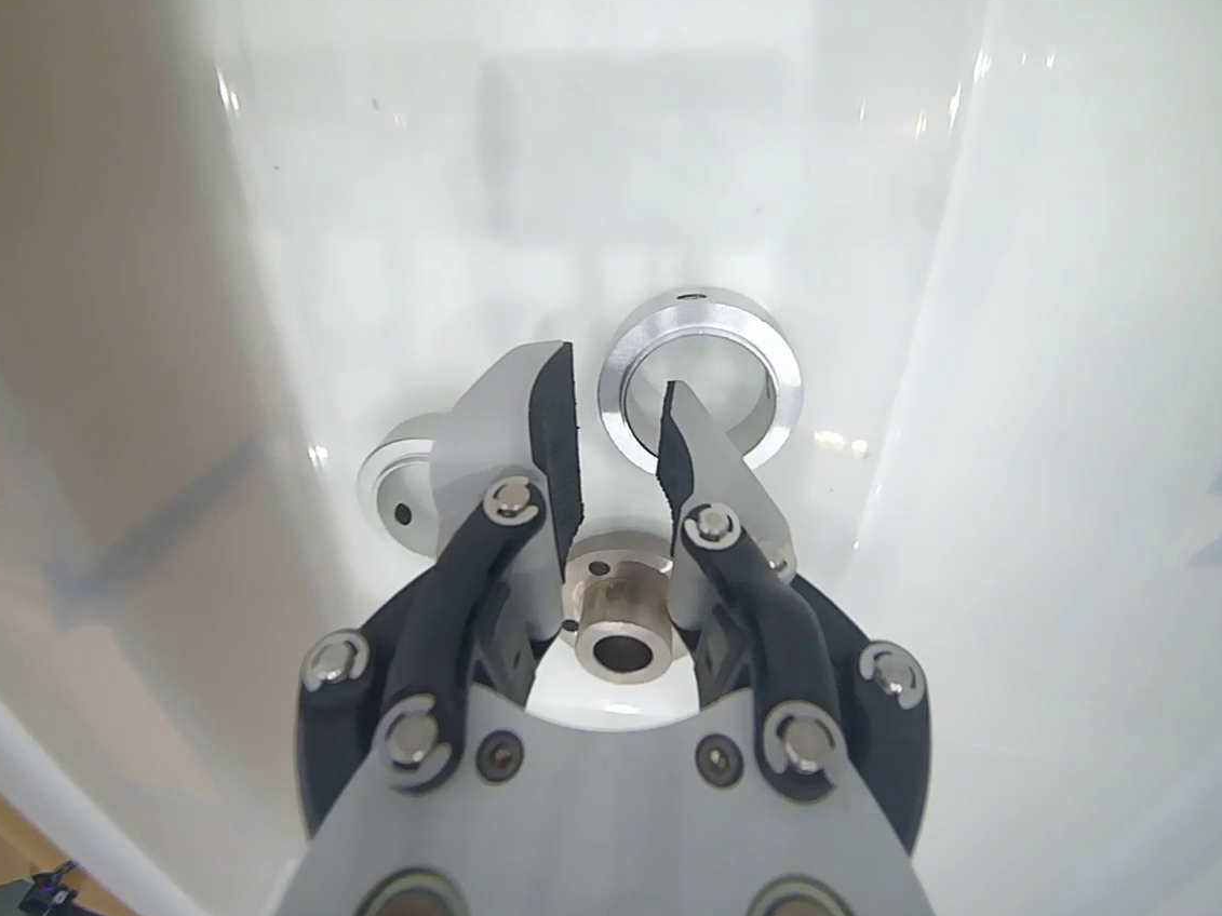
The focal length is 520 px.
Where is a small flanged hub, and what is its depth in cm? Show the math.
Location: (618, 632)
Opposite edges: (608, 531), (629, 684)
Span in pixels = sqrt((629 - 608)^2 + (684 - 531)^2) = 154 px
Physical span: about 4.8 cm
Distance from the camera = focal length * physical span / span in pixels = 520 * 4.8 / 154 = 16.2 cm
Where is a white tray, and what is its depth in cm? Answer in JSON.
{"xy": [629, 142], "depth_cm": 11.4}
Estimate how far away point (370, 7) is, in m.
0.107
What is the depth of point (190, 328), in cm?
12.0
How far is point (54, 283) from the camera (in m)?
0.090
